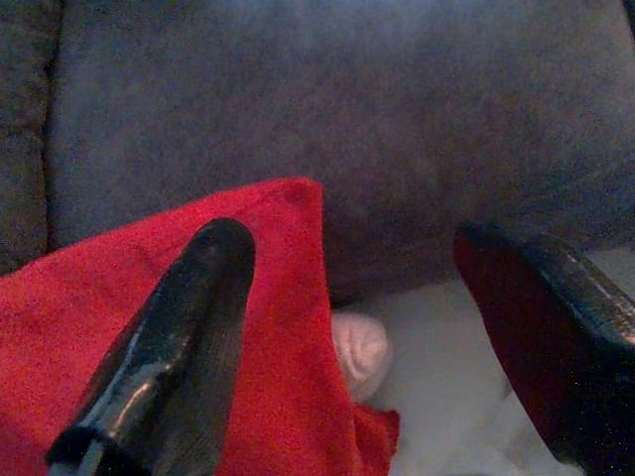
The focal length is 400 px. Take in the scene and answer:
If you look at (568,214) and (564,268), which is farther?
(568,214)

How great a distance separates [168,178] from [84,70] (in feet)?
0.444

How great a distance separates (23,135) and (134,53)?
0.348 ft

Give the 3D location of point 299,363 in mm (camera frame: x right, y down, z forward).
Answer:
(-11, 85, 255)

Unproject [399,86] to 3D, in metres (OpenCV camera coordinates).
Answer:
(0.058, -0.100, 0.279)

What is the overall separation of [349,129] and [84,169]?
20.2cm

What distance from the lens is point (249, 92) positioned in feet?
0.963

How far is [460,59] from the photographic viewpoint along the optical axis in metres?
0.279

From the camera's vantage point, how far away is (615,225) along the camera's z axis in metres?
0.316

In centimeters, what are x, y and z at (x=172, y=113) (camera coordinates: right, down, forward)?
(-10.8, -8.7, 30.1)

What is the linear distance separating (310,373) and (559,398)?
0.687 ft

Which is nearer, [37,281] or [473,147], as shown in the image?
[37,281]

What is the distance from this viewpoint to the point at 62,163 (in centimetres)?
31.1

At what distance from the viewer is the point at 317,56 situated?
0.956ft

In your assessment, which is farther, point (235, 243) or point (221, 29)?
point (221, 29)

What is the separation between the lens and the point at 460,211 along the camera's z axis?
0.289 metres

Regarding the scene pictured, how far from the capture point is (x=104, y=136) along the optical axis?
1.010ft

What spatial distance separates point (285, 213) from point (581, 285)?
17.8cm

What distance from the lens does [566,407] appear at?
6.5cm

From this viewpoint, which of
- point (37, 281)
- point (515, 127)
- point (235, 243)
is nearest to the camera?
point (235, 243)

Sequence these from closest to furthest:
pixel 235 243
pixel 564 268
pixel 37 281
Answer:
pixel 564 268, pixel 235 243, pixel 37 281

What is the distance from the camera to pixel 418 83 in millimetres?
278

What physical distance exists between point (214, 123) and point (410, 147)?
14.1cm
